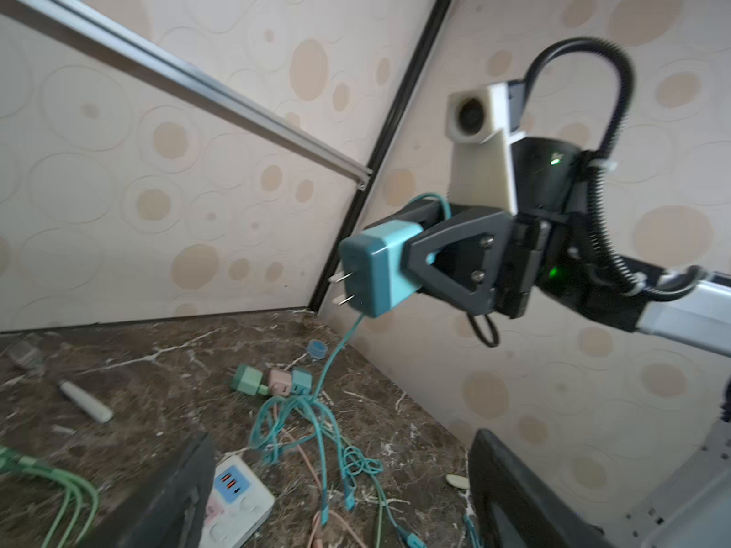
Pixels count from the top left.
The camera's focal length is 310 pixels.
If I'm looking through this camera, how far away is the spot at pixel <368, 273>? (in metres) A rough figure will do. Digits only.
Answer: 0.16
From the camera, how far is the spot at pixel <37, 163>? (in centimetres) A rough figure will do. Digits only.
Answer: 38
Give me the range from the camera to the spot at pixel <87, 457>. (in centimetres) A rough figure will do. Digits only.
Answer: 32
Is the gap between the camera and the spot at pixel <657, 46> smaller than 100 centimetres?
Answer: yes
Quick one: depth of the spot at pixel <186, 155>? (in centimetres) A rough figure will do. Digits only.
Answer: 53
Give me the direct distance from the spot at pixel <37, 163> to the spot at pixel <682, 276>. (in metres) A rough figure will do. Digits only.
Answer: 0.74
